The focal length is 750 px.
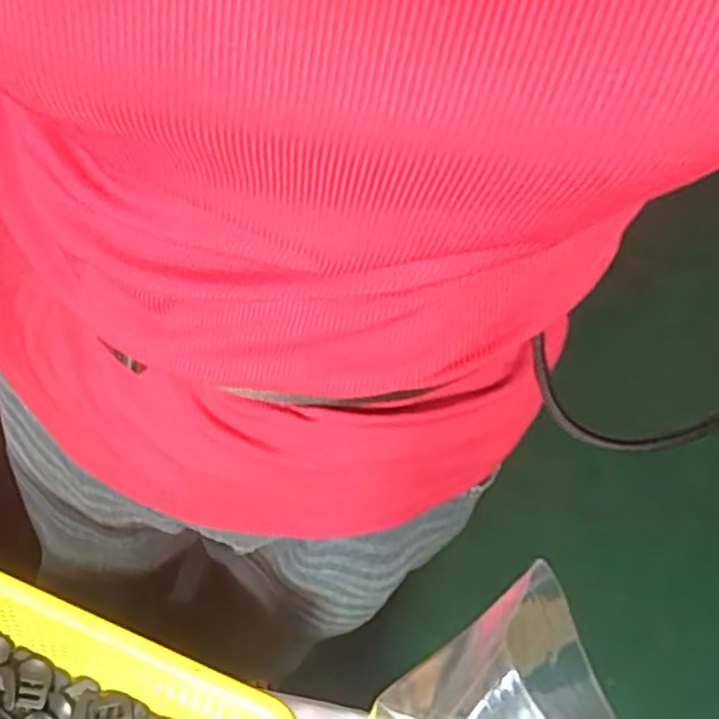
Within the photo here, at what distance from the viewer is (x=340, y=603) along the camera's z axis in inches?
17.96

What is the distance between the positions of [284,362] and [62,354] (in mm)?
113

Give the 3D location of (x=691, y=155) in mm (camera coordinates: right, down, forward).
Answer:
(70, -42, 201)

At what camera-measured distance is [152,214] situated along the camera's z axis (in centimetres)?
25.7

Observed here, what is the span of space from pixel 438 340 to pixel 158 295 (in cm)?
10.5

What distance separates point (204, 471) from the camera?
0.333m

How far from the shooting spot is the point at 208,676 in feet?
1.088

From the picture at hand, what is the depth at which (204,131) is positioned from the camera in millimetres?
217

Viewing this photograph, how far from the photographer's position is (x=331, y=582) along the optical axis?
1.423 ft

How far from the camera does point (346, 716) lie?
16.37 inches

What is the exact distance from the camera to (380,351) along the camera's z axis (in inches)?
11.44

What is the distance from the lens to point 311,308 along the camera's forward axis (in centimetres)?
26.6

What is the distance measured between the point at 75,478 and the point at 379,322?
21.5 centimetres

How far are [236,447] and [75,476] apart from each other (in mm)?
125

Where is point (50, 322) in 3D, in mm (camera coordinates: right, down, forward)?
(-141, -17, 325)

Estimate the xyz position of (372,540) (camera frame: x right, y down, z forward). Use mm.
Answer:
(5, 99, 399)

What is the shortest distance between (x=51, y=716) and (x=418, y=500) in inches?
9.38
